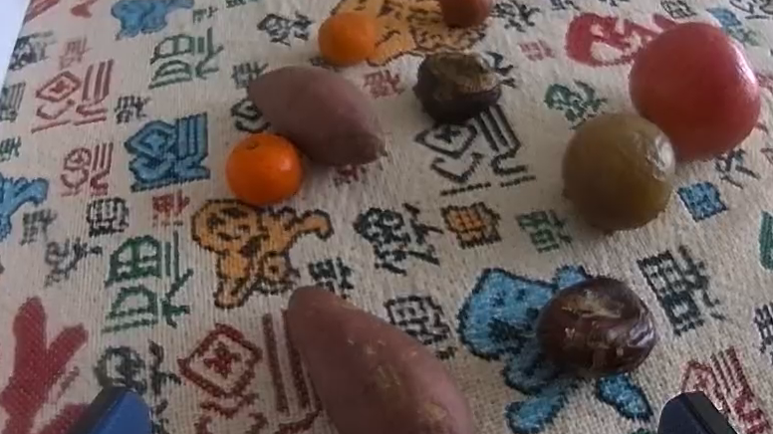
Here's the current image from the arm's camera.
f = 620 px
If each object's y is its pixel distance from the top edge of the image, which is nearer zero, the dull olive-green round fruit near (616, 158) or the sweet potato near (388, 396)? the dull olive-green round fruit
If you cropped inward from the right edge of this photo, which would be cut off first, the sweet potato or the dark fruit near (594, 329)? the dark fruit
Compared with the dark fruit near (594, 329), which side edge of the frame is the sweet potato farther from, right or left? right
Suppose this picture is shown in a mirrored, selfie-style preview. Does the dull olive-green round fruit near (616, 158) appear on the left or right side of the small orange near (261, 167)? left
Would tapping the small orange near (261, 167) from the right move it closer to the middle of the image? no
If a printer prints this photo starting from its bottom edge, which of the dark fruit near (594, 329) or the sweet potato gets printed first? the sweet potato
